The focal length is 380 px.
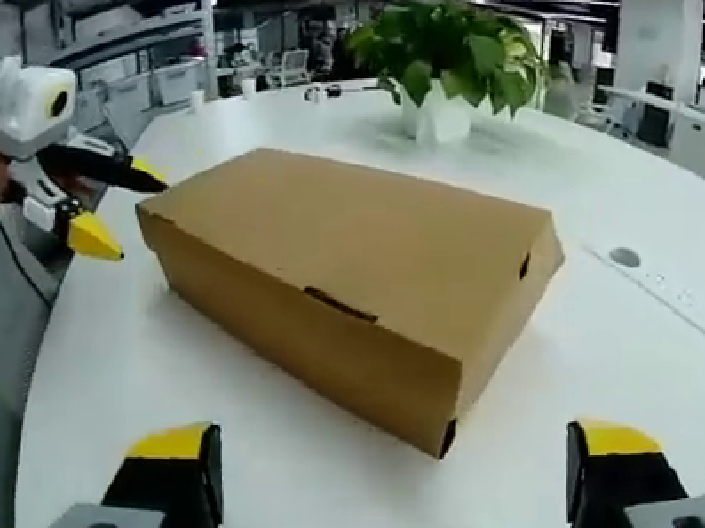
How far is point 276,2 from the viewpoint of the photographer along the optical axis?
543.4 cm

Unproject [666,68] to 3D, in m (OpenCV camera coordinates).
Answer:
(4.011, -2.609, 3.076)

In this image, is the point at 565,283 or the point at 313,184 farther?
the point at 565,283

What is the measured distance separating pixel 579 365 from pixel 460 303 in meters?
0.144

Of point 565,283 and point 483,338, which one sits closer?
point 483,338

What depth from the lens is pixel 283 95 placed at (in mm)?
1397

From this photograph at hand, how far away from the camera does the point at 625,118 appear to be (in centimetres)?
328.7

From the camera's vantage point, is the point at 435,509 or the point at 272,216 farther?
the point at 272,216

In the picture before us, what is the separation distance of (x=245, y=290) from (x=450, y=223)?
0.127 m

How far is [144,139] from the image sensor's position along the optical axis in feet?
3.342

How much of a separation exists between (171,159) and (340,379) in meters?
0.741

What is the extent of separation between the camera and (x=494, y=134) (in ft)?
2.438

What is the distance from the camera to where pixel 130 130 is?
42.78 inches

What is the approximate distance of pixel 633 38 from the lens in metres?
3.337

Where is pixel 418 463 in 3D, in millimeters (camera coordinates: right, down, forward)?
(34, 110, 184)

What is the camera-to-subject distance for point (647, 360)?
0.704 feet

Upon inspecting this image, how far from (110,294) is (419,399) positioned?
0.337 meters

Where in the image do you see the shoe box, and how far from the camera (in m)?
(356, 280), 0.176 m
